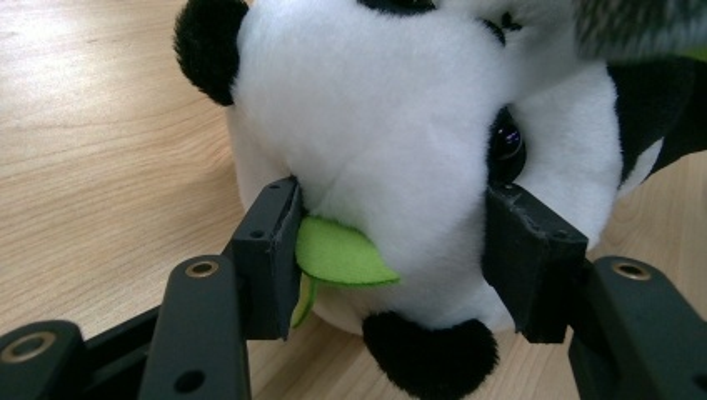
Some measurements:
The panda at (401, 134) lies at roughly 8.8 cm from the camera.
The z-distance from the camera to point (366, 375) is 13.1 cm.
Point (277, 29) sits 9.7 cm from the camera.
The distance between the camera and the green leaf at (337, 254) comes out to 8.5 cm.
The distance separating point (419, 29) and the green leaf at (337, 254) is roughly 6.0 cm.
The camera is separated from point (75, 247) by 12.2 cm.
